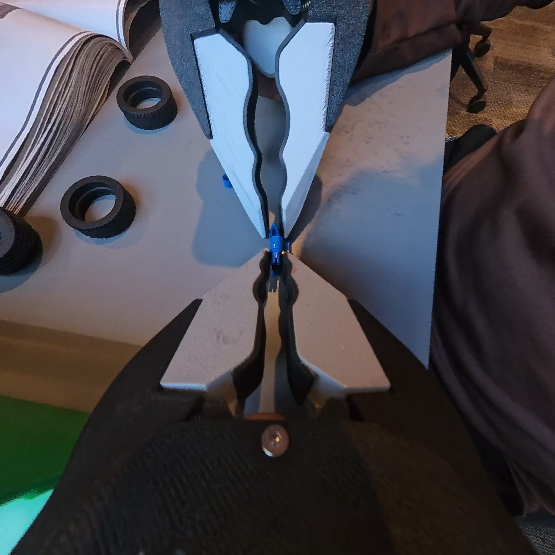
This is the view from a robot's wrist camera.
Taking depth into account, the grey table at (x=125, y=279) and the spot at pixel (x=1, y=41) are 8 in apart.
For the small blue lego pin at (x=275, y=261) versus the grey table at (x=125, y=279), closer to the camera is the small blue lego pin.
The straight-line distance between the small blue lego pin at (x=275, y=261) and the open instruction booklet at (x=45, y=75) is 8 in.
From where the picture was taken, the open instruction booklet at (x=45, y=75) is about 6 in away.
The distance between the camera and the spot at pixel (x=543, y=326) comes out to 5 in.
